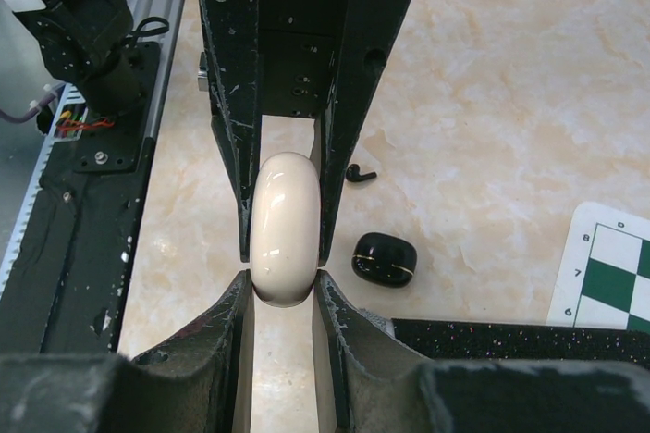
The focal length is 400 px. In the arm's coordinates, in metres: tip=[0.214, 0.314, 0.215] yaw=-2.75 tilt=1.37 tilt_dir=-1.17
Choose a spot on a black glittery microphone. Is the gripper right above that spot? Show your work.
Black glittery microphone: pixel (533, 338)
Spot straight below the gripper: (286, 279)
Offset right in the picture ≈ 0.169 m
Offset up in the picture ≈ 0.013 m, after correcting for the viewing angle (in raw pixels, the point is below the landing spot)
Picture right, in the arm's axes = (cos(yaw), sin(yaw)) = (cos(-2.75), sin(-2.75)) = (-0.924, -0.382)
Picture up, in the arm's axes = (-sin(yaw), cos(yaw)) = (0.382, -0.924)
Move = offset right × picture right + offset up × picture up = 0.169 × (-0.924, -0.382) + 0.013 × (0.382, -0.924) = (-0.151, -0.077) m
Goal = tip + move = (0.214, 0.314) + (-0.151, -0.077) = (0.063, 0.237) m
Length of the move = √((-0.151)² + (-0.077)²) = 0.169 m
Lined up (within 0.02 m)? 0.169 ≥ 0.02, so no
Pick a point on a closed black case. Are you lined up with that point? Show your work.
Closed black case: pixel (385, 258)
Spot straight below the gripper: (286, 279)
Offset right in the picture ≈ 0.070 m
Offset up in the picture ≈ 0.084 m
Picture right, in the arm's axes = (cos(yaw), sin(yaw)) = (cos(-2.75), sin(-2.75)) = (-0.924, -0.382)
Picture up, in the arm's axes = (-sin(yaw), cos(yaw)) = (0.382, -0.924)
Move = offset right × picture right + offset up × picture up = 0.070 × (-0.924, -0.382) + 0.084 × (0.382, -0.924) = (-0.033, -0.104) m
Goal = tip + move = (0.214, 0.314) + (-0.033, -0.104) = (0.181, 0.210) m
Length of the move = √((-0.033)² + (-0.104)²) = 0.109 m
Lined up (within 0.02 m)? 0.109 ≥ 0.02, so no
